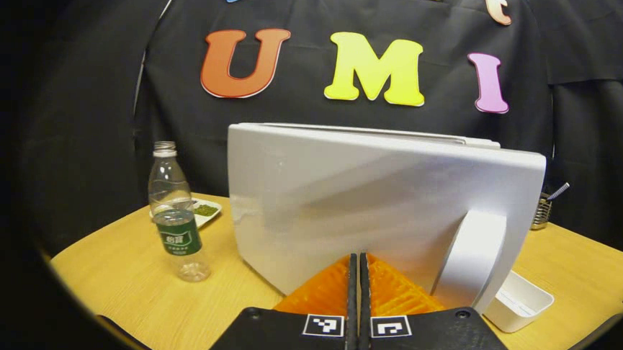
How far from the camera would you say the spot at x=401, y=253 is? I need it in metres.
I'd say 0.136 metres.

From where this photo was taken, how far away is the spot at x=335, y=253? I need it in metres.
Roughly 0.176 metres from the viewpoint.

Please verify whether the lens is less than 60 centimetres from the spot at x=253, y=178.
yes

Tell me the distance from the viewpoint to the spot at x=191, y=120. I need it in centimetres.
It's about 67.8 centimetres away.

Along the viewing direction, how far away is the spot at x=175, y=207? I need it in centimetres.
Approximately 26.3 centimetres.

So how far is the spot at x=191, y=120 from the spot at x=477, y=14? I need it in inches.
They're about 47.8 inches apart.

